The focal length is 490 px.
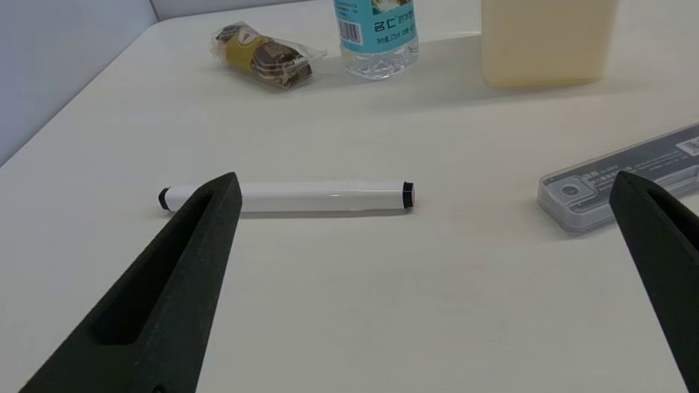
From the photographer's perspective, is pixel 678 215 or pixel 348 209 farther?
pixel 348 209

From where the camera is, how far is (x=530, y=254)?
0.232 meters

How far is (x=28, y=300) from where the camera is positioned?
275 mm

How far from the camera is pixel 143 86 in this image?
48.6 centimetres

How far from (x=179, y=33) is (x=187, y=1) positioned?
0.063 meters

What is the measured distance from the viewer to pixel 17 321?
0.865ft

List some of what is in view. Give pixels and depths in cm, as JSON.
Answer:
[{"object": "white marker", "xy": [286, 196], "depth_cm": 28.7}, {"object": "grey case", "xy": [653, 162], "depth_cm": 24.7}]

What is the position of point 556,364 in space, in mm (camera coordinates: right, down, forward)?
(82, 67, 186)

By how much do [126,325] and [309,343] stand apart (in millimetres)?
143

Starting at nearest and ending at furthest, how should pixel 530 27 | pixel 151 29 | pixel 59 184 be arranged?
pixel 530 27 → pixel 59 184 → pixel 151 29

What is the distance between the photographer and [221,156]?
1.178 ft

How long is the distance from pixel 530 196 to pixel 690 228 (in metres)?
0.178

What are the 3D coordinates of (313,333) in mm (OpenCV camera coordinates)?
(-16, 62, 221)

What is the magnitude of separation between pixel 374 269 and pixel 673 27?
361 millimetres

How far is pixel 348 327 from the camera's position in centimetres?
22.1

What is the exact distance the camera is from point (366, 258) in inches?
9.92

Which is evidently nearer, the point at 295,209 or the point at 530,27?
the point at 295,209

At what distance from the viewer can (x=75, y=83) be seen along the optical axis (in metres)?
0.501
